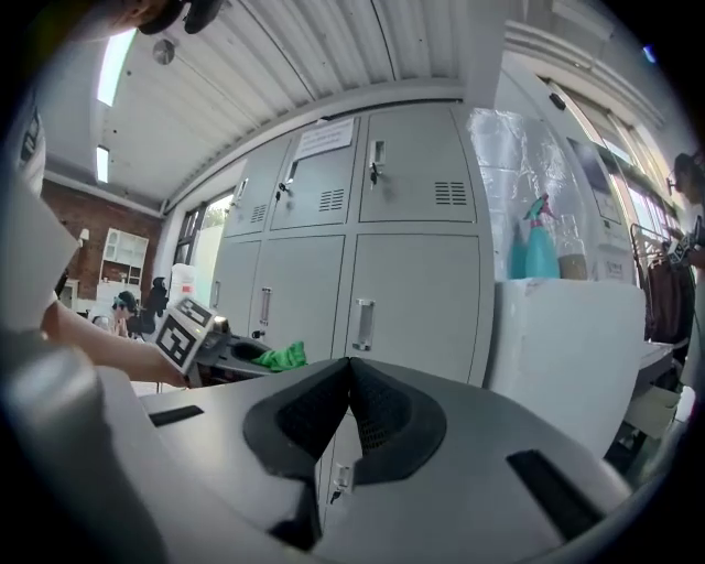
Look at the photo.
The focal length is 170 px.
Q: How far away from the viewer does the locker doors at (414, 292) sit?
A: about 32.7cm
